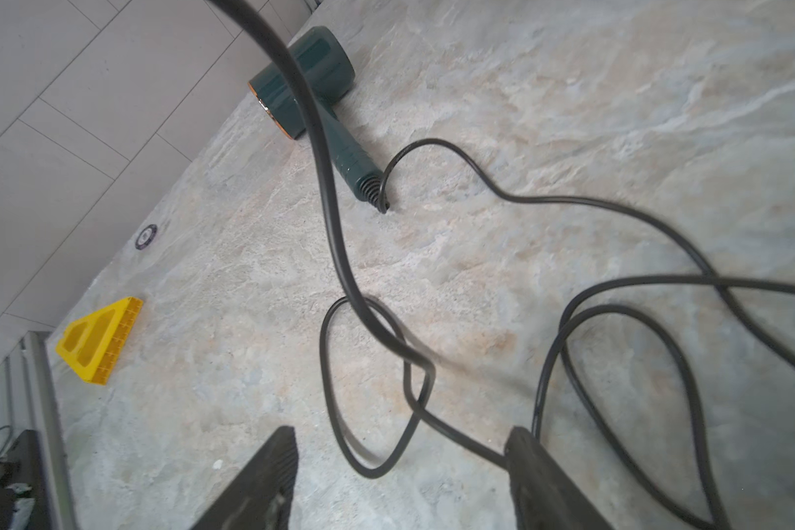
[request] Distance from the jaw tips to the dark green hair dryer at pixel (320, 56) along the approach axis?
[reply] About 381mm, forward only.
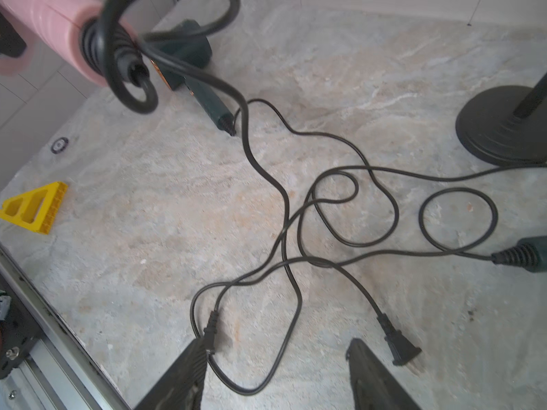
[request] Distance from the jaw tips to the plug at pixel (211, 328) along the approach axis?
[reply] About 136mm, forward only.
